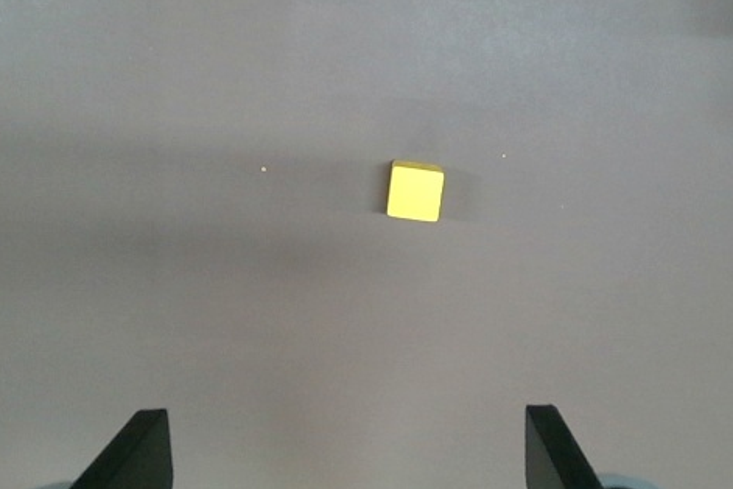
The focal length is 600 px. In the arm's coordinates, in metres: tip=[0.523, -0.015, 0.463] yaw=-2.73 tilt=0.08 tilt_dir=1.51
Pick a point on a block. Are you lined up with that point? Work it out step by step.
Block: pixel (414, 192)
Going straight down, the gripper lands at: (388, 174)
Offset right in the image ≈ 0.026 m
Offset up in the image ≈ -0.010 m
Image right, in the arm's axes = (cos(yaw), sin(yaw)) = (cos(-2.73), sin(-2.73)) = (-0.916, -0.400)
Image up, in the arm's axes = (-sin(yaw), cos(yaw)) = (0.400, -0.916)
Move = offset right · image right + offset up · image up = 0.026 · (-0.916, -0.400) + (-0.010) · (0.400, -0.916) = (-0.028, -0.001) m
Target = tip + move = (0.523, -0.015) + (-0.028, -0.001) = (0.495, -0.016) m
Length of the move = √((-0.028)² + (-0.001)²) = 0.028 m
Lined up (within 0.02 m)? 0.028 ≥ 0.02, so no
